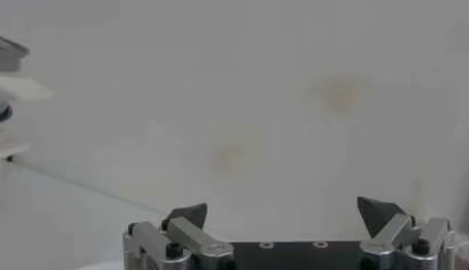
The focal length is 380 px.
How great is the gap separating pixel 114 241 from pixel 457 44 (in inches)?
26.91

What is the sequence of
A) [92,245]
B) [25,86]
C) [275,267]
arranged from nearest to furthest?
[275,267], [25,86], [92,245]

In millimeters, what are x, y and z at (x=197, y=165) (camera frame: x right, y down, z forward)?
(-65, 57, 702)

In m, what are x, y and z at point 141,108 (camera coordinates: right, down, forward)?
(-0.165, -0.049, 0.687)

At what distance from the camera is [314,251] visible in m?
0.160

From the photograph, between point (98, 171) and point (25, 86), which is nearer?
point (25, 86)

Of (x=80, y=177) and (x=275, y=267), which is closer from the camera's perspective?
(x=275, y=267)

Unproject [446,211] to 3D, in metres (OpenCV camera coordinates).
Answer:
(0.424, 0.153, 0.715)

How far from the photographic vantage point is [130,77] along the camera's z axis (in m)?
0.681

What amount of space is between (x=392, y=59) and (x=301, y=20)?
0.186m

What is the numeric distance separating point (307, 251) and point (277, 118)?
21.18 inches

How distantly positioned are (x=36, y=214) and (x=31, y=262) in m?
0.122

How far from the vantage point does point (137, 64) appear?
26.67 inches

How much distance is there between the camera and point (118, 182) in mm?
704

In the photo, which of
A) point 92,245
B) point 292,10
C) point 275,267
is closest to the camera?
point 275,267

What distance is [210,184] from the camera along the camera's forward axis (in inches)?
27.85

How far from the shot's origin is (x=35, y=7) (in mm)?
681

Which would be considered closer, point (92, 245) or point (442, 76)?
point (92, 245)

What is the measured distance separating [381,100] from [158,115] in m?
0.414

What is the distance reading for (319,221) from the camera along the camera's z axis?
720 mm

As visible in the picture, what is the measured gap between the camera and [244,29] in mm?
666

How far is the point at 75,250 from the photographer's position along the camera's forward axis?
495 mm

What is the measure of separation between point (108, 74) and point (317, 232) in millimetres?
488
